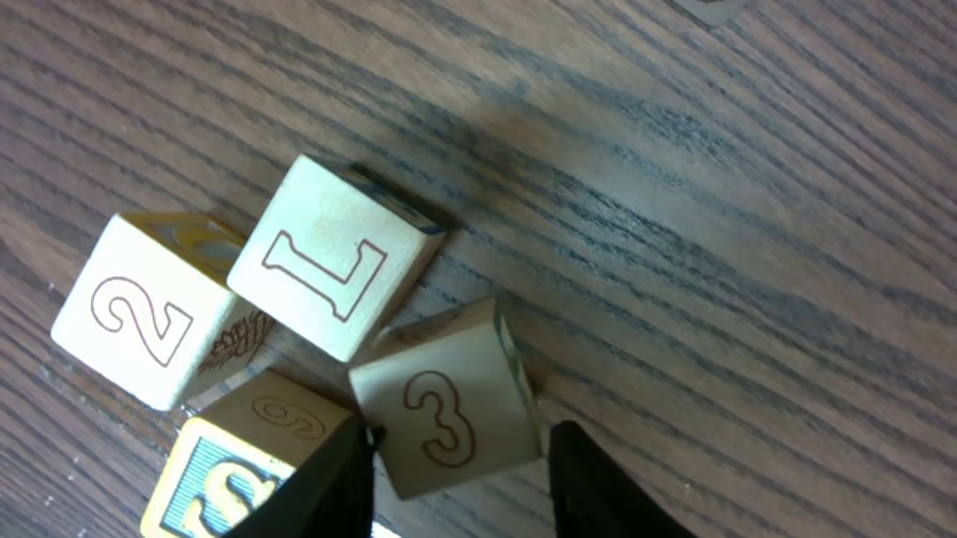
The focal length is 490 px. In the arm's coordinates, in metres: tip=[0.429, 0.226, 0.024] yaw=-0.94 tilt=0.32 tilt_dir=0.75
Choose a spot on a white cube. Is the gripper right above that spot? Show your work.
White cube: at (440, 386)
Going straight down, the gripper lands at: (473, 444)
Gap right in the image ~ -0.006 m
Gap up in the image ~ 0.013 m
Image right, in the arm's axes = (cos(yaw), sin(yaw)) = (cos(-0.94), sin(-0.94)) = (0.590, -0.808)
Image up, in the arm's axes = (-sin(yaw), cos(yaw)) = (0.808, 0.590)
Move = gap right * image right + gap up * image up = -0.006 * (0.590, -0.808) + 0.013 * (0.808, 0.590) = (0.007, 0.013) m
New position = tip + move = (0.429, 0.226) + (0.007, 0.013) = (0.436, 0.239) m
Length of the move = sqrt(0.007**2 + 0.013**2) = 0.015 m
Lined up (within 0.02 m)? 0.015 < 0.02, so yes
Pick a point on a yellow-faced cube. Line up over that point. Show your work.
Yellow-faced cube: at (154, 322)
Going straight down, the gripper lands at: (473, 444)
Gap right in the image ~ -0.062 m
Gap up in the image ~ 0.023 m
Image right, in the arm's axes = (cos(yaw), sin(yaw)) = (cos(-0.94), sin(-0.94)) = (0.590, -0.808)
Image up, in the arm's axes = (-sin(yaw), cos(yaw)) = (0.808, 0.590)
Move = gap right * image right + gap up * image up = -0.062 * (0.590, -0.808) + 0.023 * (0.808, 0.590) = (-0.018, 0.064) m
New position = tip + move = (0.429, 0.226) + (-0.018, 0.064) = (0.411, 0.290) m
Length of the move = sqrt((-0.018)**2 + 0.064**2) = 0.066 m
Lined up before the move (within 0.02 m)? 0.066 >= 0.02, so no
